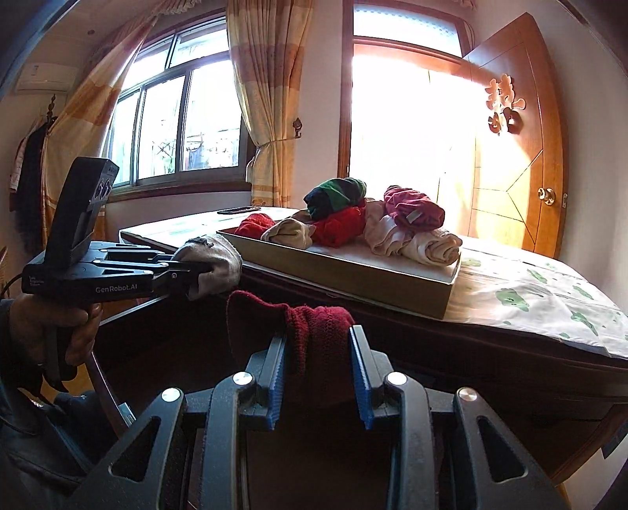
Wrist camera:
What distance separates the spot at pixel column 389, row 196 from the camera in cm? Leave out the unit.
36
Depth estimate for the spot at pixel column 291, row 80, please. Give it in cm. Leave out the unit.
103
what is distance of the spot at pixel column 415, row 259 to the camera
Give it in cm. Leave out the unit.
31
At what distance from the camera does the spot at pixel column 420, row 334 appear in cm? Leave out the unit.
17
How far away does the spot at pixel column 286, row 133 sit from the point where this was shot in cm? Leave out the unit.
116
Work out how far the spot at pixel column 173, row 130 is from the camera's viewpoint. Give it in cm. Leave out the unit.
131
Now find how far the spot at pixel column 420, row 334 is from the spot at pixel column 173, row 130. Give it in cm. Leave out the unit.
194
